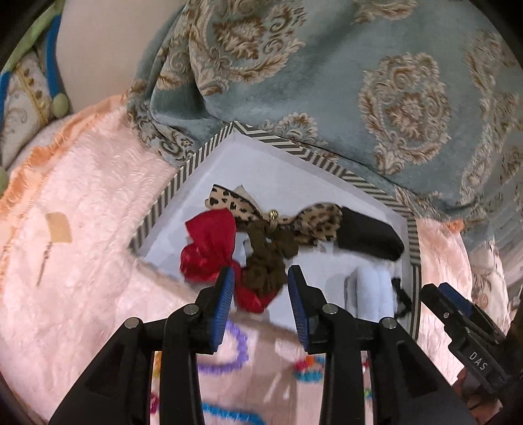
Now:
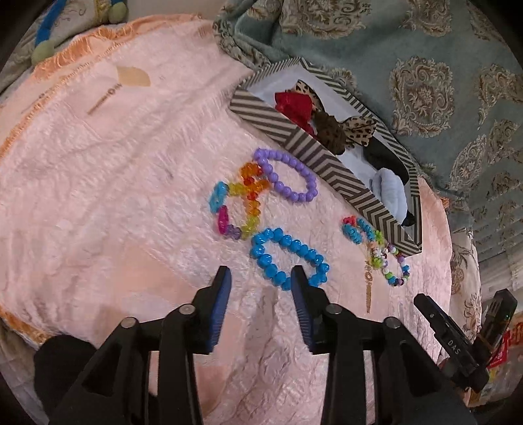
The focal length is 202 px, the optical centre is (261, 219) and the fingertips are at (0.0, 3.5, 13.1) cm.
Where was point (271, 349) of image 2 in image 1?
out of view
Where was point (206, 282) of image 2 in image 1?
out of view
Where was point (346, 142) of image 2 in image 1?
[303, 242]
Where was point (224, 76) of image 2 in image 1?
[137, 202]
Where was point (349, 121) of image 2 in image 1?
[303, 215]
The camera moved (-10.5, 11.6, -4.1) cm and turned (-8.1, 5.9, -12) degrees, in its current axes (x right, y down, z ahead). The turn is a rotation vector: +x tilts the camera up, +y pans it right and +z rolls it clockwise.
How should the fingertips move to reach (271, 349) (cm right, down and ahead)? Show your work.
Match in image 1: out of view, so can't triangulate
Estimated depth ≈ 12.6 cm
Right of the camera ≈ 0.7 cm
Down from the camera ≈ 9.6 cm
From the fingertips = (right, down, depth) − fingertips = (0.7, 9.6, 12.6) − (0.0, 3.5, 13.1) = (0.7, 6.1, -0.5) cm
Between the fingers? no
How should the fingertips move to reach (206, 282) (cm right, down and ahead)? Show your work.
Match in image 1: out of view, so can't triangulate
Estimated depth ≈ 12.7 cm
Right of the camera ≈ -3.7 cm
Down from the camera ≈ 4.2 cm
From the fingertips = (right, down, depth) − fingertips = (-3.7, 4.2, 12.7) − (0.0, 3.5, 13.1) = (-3.7, 0.7, -0.4) cm
Between the fingers? maybe
